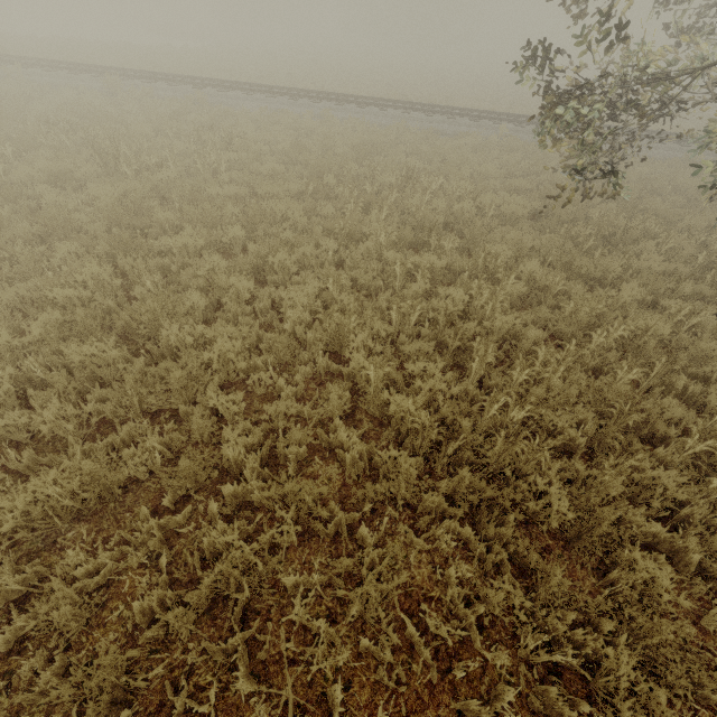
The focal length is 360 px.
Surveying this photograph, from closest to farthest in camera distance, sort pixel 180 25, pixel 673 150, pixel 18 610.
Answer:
1. pixel 18 610
2. pixel 673 150
3. pixel 180 25

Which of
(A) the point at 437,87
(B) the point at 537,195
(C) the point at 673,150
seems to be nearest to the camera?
(B) the point at 537,195

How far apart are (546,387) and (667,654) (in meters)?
2.76

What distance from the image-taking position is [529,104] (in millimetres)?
23625

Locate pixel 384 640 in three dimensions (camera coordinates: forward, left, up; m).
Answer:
(2.86, -0.21, -2.25)

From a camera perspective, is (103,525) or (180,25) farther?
(180,25)

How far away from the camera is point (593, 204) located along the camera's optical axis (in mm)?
10656

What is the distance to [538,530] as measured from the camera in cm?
388

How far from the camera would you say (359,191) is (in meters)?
9.78

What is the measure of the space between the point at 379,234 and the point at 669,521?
6.37m

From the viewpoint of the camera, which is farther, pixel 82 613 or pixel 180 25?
pixel 180 25

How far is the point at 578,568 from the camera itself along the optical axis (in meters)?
3.41

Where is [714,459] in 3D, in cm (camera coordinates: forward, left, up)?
(426, -423, -121)

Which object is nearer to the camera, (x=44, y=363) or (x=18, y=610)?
(x=18, y=610)

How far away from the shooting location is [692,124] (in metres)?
22.5

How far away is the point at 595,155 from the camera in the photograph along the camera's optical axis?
692cm

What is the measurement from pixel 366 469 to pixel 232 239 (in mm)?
5538

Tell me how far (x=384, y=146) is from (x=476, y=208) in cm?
544

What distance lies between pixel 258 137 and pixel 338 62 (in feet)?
97.6

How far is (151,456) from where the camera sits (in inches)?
156
